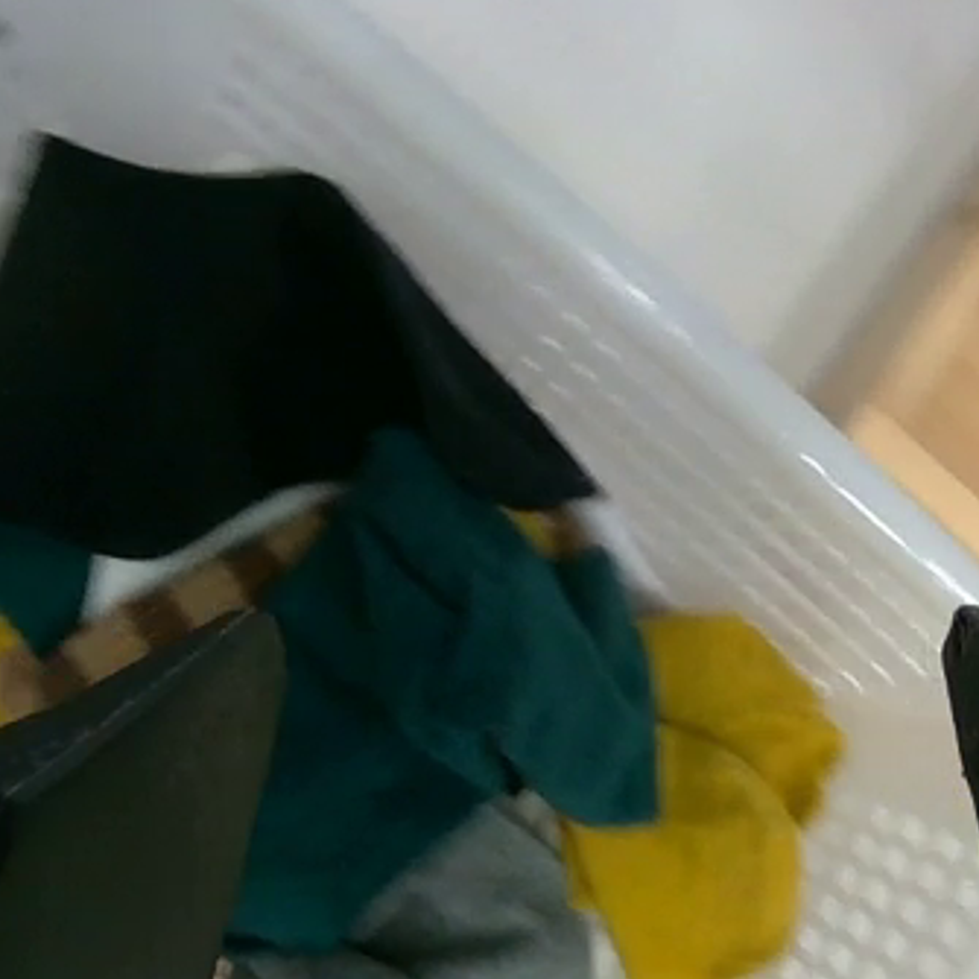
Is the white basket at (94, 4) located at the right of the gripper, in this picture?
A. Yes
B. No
B
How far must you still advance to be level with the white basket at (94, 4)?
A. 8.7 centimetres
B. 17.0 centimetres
B
